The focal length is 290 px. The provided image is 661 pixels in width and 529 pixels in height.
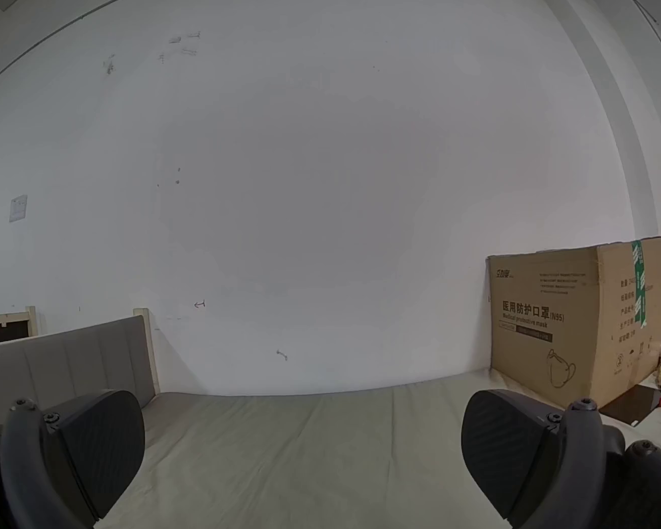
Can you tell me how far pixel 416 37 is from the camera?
1.185 metres

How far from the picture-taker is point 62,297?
105.9 centimetres

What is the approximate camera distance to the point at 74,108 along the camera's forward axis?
1083mm

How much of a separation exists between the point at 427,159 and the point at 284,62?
2.733 feet

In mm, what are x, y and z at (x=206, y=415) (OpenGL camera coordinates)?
(-437, -557, -888)

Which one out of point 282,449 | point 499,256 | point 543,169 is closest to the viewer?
point 282,449

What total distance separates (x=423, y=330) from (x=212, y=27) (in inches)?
75.37

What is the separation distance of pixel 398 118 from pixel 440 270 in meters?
0.696

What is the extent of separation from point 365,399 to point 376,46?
162.7cm

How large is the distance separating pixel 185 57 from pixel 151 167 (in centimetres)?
67.0

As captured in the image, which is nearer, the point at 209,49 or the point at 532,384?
the point at 532,384

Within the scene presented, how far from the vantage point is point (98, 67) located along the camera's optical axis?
1094 mm

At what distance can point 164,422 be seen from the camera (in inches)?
31.24

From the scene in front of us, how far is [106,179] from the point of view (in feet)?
3.600

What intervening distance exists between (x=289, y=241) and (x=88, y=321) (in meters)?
1.111

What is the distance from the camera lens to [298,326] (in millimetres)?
1130

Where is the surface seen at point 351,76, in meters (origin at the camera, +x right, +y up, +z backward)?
(0.117, 0.888, -1.166)

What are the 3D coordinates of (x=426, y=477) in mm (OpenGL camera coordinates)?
(233, -490, -523)

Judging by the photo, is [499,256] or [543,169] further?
[543,169]

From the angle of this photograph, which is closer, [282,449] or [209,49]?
[282,449]

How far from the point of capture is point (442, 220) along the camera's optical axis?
1170 mm

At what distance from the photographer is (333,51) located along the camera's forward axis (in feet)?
3.826

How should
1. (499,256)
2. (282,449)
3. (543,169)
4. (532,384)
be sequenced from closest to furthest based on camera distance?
(282,449)
(532,384)
(499,256)
(543,169)
